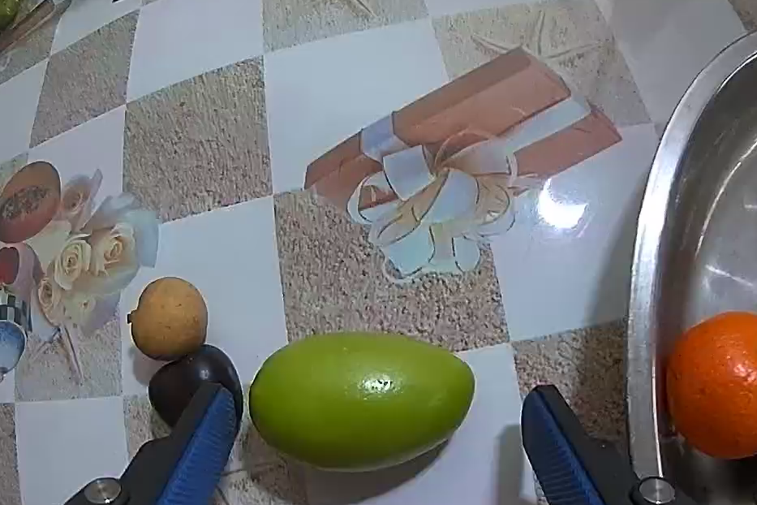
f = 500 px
Prompt: What's the distance to the green fruit at pixel (351, 399) from the camera position?
Response: 11.4 centimeters

Prompt: From this photo, how wide is the green fruit at pixel (351, 399)?
Response: 3.5 centimeters

